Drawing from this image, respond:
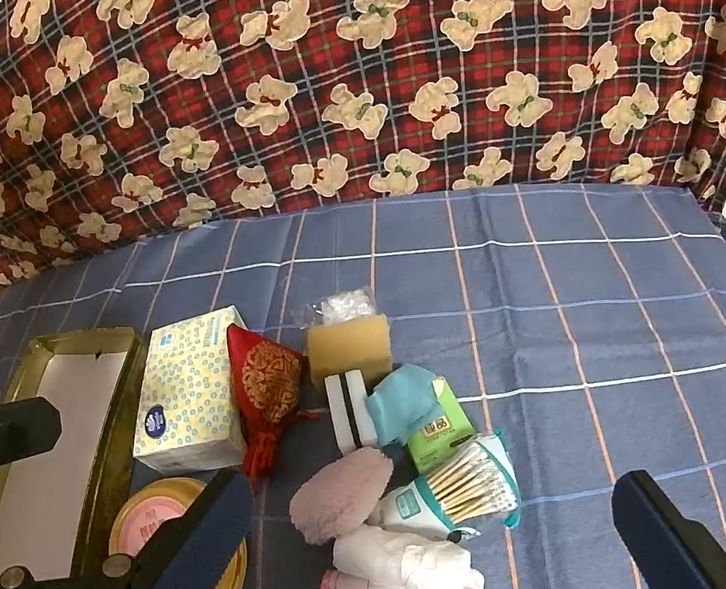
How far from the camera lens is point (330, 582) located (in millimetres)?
224

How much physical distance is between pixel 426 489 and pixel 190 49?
45.9cm

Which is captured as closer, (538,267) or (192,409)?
(192,409)

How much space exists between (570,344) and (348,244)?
0.26 metres

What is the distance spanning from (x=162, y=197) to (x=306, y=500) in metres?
0.44

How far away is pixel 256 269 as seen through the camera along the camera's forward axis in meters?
0.49

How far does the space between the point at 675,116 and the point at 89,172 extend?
2.455 feet

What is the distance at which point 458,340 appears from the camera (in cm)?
37.6

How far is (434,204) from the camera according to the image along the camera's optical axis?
1.704 ft

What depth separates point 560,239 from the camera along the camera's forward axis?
44.6 cm

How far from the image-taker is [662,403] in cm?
29.3

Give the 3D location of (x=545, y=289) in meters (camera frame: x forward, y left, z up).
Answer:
(0.401, -0.178, 0.008)

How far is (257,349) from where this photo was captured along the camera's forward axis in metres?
0.33

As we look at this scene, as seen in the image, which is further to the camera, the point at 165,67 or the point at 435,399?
the point at 165,67

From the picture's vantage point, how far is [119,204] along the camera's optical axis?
0.52m

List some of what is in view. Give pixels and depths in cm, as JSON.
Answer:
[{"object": "red teddy-bear curtain", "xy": [321, 39], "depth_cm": 38.8}, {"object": "red pouch", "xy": [266, 381], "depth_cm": 32.1}, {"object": "blue checked cloth", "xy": [604, 357], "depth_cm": 33.6}, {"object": "cotton swab pack", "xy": [463, 487], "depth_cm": 24.4}, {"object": "pink puff", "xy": [341, 494], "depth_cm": 24.2}, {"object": "striped sponge", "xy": [348, 413], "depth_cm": 28.6}]

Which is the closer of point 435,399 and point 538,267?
point 435,399

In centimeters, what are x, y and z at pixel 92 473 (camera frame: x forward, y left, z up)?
(28.5, 22.9, -13.5)
